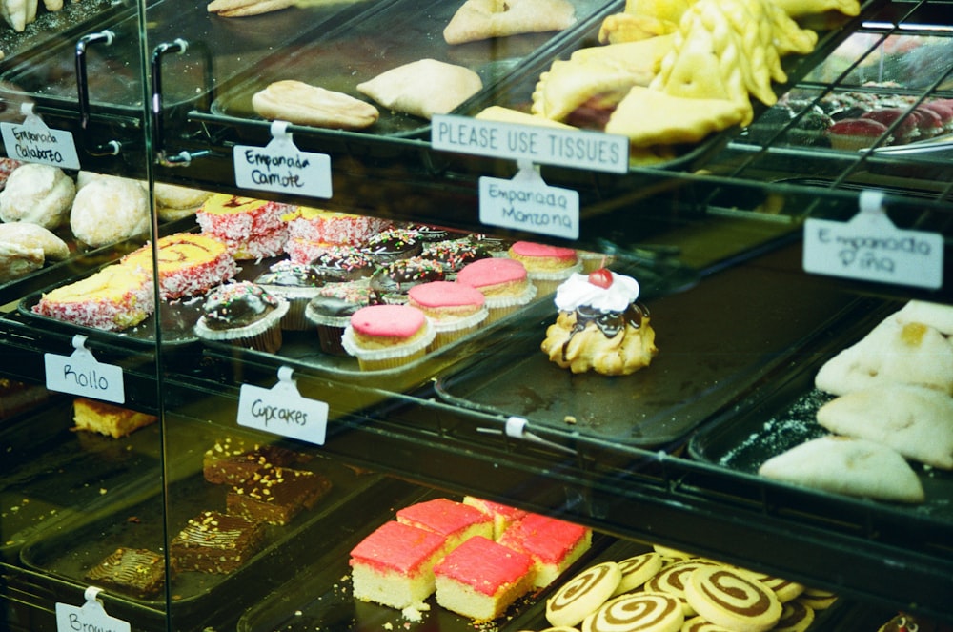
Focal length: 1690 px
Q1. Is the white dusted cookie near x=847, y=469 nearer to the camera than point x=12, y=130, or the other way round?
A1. the white dusted cookie near x=847, y=469

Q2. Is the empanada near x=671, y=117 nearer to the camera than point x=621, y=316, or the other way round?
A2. the empanada near x=671, y=117

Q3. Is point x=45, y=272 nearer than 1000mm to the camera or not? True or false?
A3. false

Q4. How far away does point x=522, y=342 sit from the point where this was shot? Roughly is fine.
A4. around 64in

